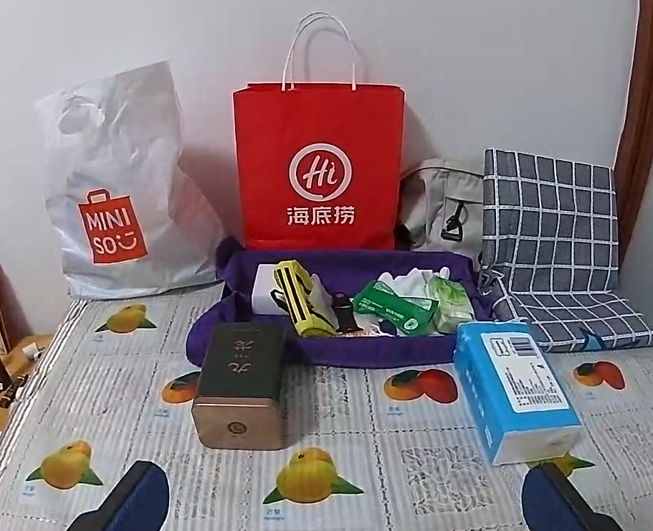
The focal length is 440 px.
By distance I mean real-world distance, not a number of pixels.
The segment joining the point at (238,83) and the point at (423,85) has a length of 29.4 centimetres.
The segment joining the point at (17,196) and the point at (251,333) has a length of 59.9 centimetres.
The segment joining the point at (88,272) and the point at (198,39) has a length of 38.6 centimetres.
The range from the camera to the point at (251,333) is 44.2 centimetres.
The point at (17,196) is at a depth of 68.0 centimetres.
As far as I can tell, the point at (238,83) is 64.9 centimetres from the camera.
